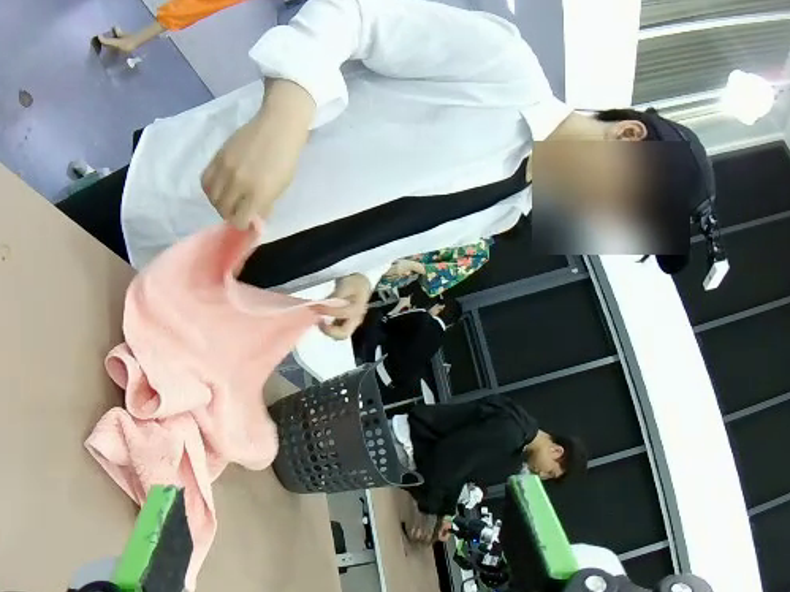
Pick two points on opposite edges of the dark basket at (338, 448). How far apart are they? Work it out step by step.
Actual size ≈ 20.0 cm
Opposite edges: (312, 387), (352, 489)
Apparent size = √((352 − 312)² + (489 − 387)²) = 110 px
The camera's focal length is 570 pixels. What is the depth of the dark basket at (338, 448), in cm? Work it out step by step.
Distance = focal length × actual size ÷ apparent size = 570 × 20.0 ÷ 110 = 103.6 cm
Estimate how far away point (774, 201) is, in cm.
405.1
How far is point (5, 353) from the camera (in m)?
0.49
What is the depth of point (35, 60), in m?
1.89
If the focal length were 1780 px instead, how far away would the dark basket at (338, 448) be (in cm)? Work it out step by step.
Distance = focal length × actual size ÷ apparent size = 1780 × 20.0 ÷ 110 = 323.6 cm
